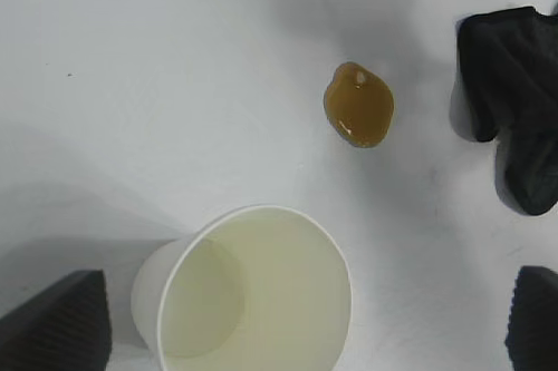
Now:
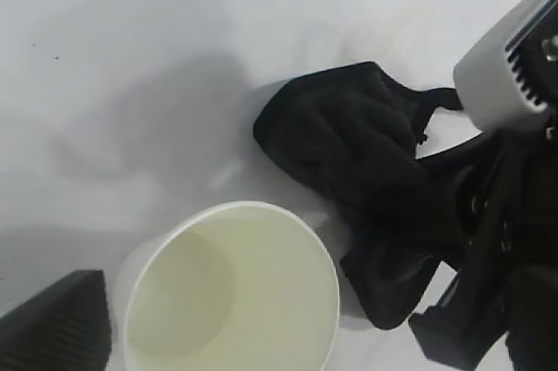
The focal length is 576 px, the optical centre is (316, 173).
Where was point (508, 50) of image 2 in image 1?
moved
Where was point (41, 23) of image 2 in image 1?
[55, 43]
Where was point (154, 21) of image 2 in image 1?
[161, 38]
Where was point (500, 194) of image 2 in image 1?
moved
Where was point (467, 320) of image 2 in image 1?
moved
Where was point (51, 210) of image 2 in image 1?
[71, 220]
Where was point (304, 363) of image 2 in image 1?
[321, 355]
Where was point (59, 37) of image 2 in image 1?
[73, 55]
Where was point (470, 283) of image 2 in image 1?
moved
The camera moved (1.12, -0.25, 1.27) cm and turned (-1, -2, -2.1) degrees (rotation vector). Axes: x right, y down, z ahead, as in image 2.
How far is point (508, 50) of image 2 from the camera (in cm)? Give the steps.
Same point in image 1: it moved, so can't triangulate
Depth ≈ 16.5 cm
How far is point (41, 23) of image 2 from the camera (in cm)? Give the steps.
Same point in image 1: (55, 43)
Lens distortion: small
Corrected for the turn = (55, 43) rotated by (1, 2, 2.1) degrees = (83, 25)
Disparity in x = 83 − 41 = 42 px
Pixels from centre = 83 − 316 = -233 px
Depth = (focal length × move right − pixels from centre × move ahead) ÷ disparity = (576 × 1.12 − (-233) × 1.27) ÷ 42 = (645.12 − (-295.91)) ÷ 42 = 941.03 ÷ 42 = 22.4 cm
